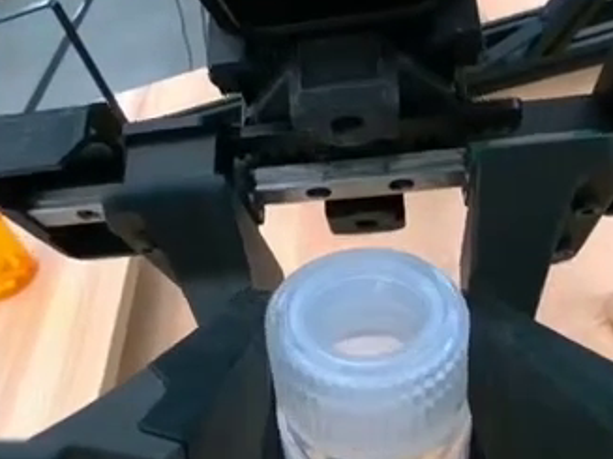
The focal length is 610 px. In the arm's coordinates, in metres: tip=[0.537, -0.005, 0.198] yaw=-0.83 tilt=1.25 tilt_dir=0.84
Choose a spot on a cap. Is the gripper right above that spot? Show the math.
Cap: at (362, 448)
Spot straight below the gripper: (363, 328)
Gap right in the image ≈ -0.003 m
Gap up in the image ≈ -0.022 m
Image right, in the arm's axes = (cos(yaw), sin(yaw)) = (cos(-0.83), sin(-0.83)) = (0.675, -0.738)
Image up, in the arm's axes = (-sin(yaw), cos(yaw)) = (0.738, 0.675)
Move = gap right × image right + gap up × image up = -0.003 × (0.675, -0.738) + (-0.022) × (0.738, 0.675) = (-0.018, -0.013) m
Goal = tip + move = (0.537, -0.005) + (-0.018, -0.013) = (0.519, -0.018) m
Distance to move = √((-0.018)² + (-0.013)²) = 0.022 m
Lined up (within 0.02 m)? 0.022 ≥ 0.02, so no
